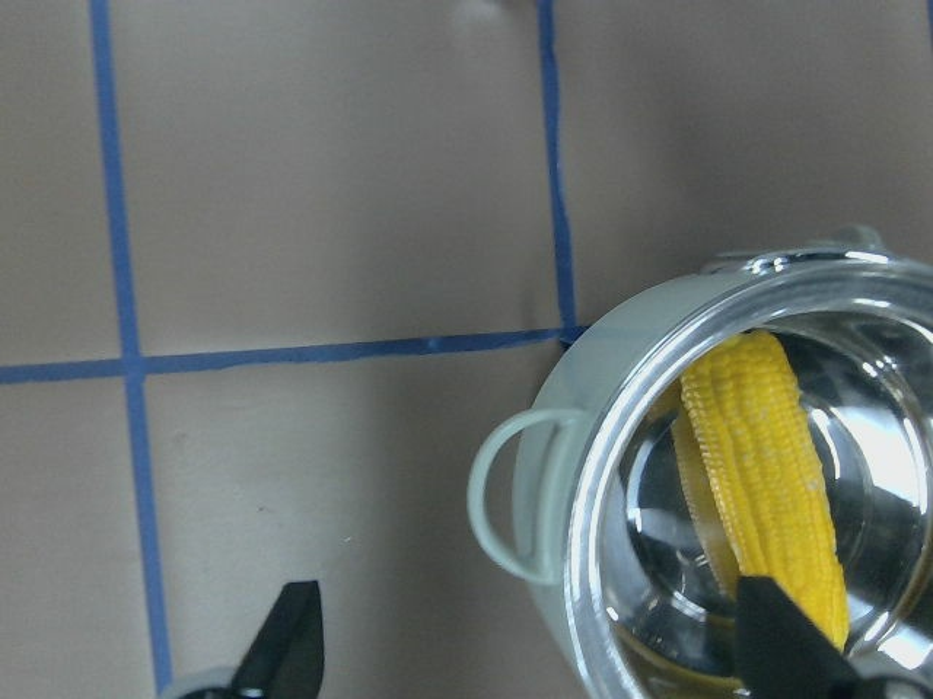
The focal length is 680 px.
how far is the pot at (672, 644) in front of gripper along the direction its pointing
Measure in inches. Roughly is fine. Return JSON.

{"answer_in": 7}

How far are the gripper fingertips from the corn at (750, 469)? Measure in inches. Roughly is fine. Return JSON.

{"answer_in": 8}

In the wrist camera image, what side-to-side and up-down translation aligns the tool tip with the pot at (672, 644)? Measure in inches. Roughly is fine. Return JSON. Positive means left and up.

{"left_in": -4, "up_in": -5}

